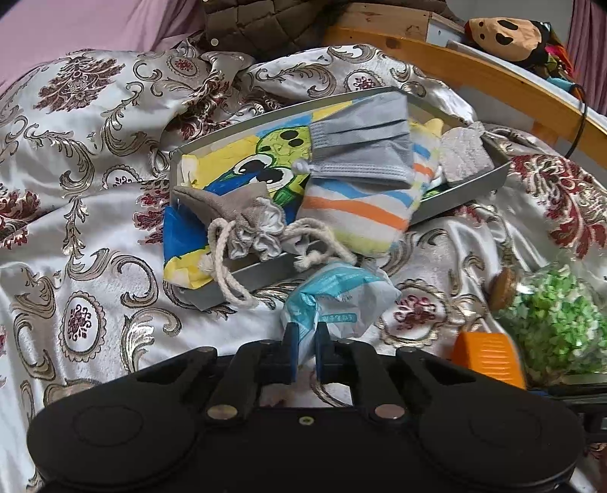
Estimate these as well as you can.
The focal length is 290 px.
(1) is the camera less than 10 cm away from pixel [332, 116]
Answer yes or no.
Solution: No.
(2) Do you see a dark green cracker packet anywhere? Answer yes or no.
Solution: No.
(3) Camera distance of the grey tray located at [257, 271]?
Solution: 20.5 cm.
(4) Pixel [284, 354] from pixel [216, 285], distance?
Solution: 12.4 cm.
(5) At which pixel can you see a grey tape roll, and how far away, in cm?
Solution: This photo doesn't show any grey tape roll.
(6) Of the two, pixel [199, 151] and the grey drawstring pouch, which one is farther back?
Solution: Pixel [199, 151].
